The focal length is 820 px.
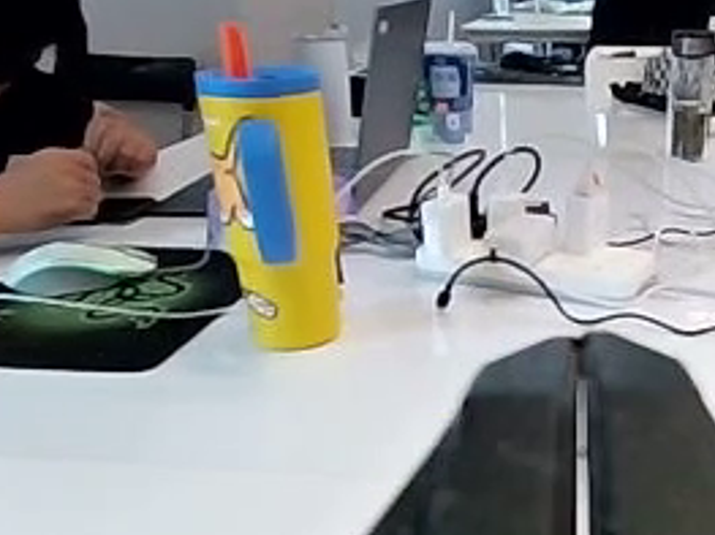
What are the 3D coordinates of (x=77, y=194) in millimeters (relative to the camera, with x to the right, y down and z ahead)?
(-293, -76, 1001)

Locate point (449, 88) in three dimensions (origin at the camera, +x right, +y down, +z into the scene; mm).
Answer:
(156, -299, 1405)

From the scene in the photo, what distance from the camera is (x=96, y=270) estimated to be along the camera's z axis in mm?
857

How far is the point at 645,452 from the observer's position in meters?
0.066

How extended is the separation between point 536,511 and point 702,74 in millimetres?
1266

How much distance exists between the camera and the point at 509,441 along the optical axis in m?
0.071

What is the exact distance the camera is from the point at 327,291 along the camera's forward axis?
0.678 m

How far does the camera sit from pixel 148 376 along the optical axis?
669 millimetres

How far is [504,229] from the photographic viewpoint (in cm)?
76.6

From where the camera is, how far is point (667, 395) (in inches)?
2.92

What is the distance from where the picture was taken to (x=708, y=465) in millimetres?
64

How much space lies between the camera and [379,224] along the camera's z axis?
38.05 inches

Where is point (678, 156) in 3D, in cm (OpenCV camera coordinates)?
(49.3, -17.8, 122.6)
